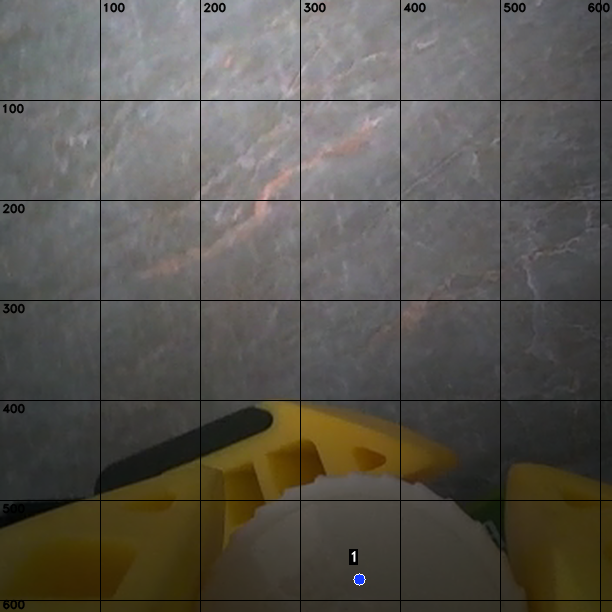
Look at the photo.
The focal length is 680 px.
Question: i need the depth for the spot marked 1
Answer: Approx. 75mm

